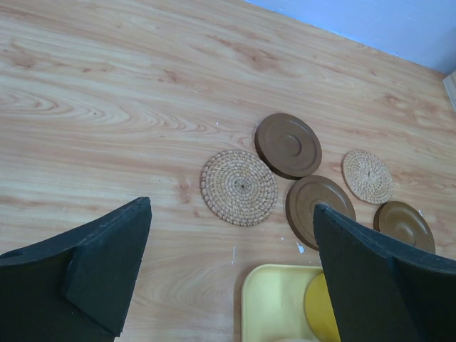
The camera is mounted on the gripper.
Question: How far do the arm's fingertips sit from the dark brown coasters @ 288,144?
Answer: Around 29.1 cm.

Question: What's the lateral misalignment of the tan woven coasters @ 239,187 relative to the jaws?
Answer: Right 0.6 cm.

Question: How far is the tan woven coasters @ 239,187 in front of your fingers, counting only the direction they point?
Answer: Around 14.2 cm.

